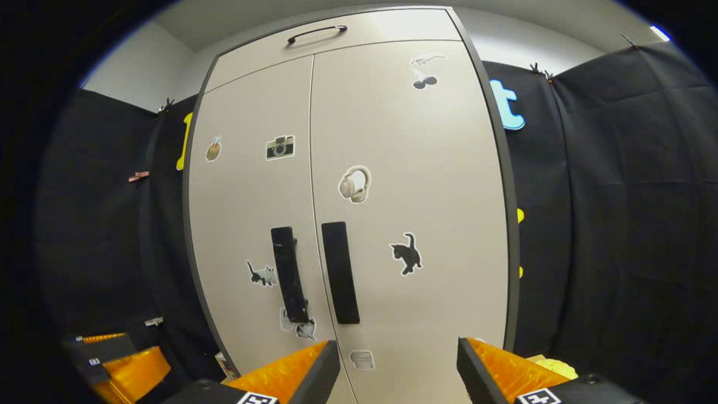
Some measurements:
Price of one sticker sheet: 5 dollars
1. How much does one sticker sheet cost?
5 dollars
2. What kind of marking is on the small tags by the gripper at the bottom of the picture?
They carry black-and-white square patterns, like fiducial markers.
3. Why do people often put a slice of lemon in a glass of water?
It gives the water a fresh, slightly tart flavor.
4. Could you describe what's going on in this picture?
A wide-angle view shows a tall pale piece of furniture with two doors, dark handles and a scattering of stickers. Black curtains hang on both sides, with a few bright shapes partly visible against them. Two orange gripper fingers reach in from the bottom edge.
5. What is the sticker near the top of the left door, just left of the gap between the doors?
It's a sticker of a camera.
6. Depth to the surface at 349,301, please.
About 0.284 meters
